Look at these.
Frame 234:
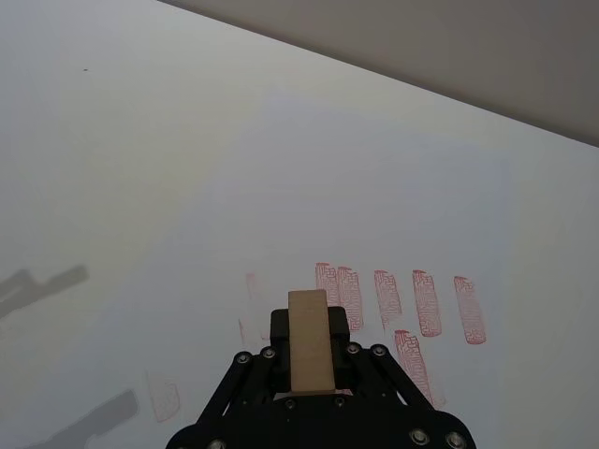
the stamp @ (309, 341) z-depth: 154 millimeters
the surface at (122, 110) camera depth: 300 millimeters
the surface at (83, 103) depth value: 304 millimeters
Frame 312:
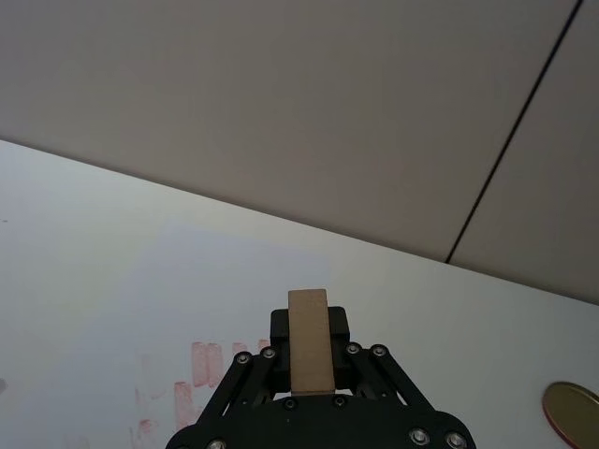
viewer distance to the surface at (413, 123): 361 millimeters
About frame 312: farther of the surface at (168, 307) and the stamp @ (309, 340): The surface at (168, 307)
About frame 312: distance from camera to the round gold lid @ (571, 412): 320 millimeters
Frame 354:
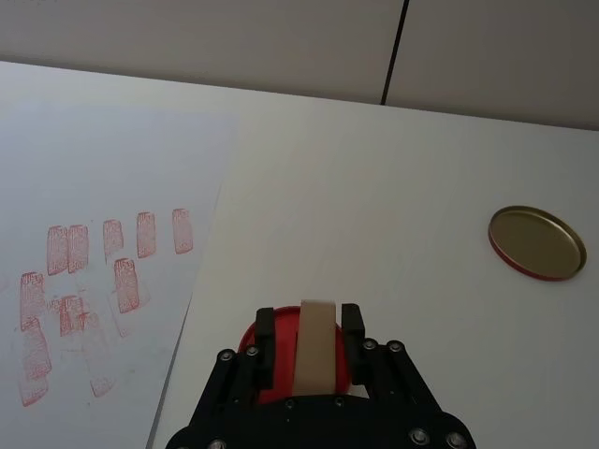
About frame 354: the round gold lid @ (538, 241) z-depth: 268 millimeters
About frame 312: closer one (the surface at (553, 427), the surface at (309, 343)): The surface at (309, 343)
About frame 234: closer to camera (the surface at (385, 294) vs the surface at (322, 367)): The surface at (322, 367)
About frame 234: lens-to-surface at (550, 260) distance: 234 millimeters
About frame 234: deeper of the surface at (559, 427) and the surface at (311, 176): The surface at (311, 176)
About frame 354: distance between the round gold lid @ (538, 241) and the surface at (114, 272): 299 millimeters
